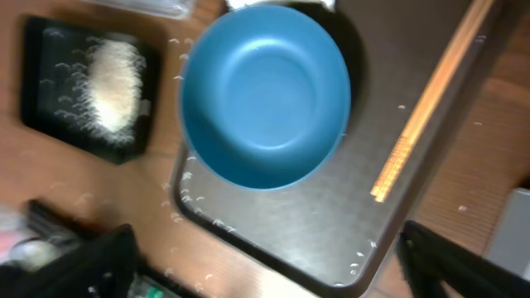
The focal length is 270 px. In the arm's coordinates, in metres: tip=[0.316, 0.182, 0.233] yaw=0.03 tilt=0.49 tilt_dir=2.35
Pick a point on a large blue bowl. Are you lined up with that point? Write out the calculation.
Large blue bowl: at (266, 98)
Where the gripper would land: (332, 162)
Error right in the picture ≈ -0.081 m
Error up in the picture ≈ 0.077 m
Picture right, in the arm's axes = (cos(yaw), sin(yaw)) = (cos(0.03), sin(0.03)) = (1.000, 0.030)
Picture up, in the arm's axes = (-sin(yaw), cos(yaw)) = (-0.030, 1.000)
Move = error right * picture right + error up * picture up = -0.081 * (1.000, 0.030) + 0.077 * (-0.030, 1.000) = (-0.083, 0.075) m
New position = tip + move = (0.316, 0.182) + (-0.083, 0.075) = (0.233, 0.257) m
Distance to move = sqrt((-0.083)^2 + 0.075^2) = 0.112 m
Lined up (within 0.02 m)? 0.112 >= 0.02, so no
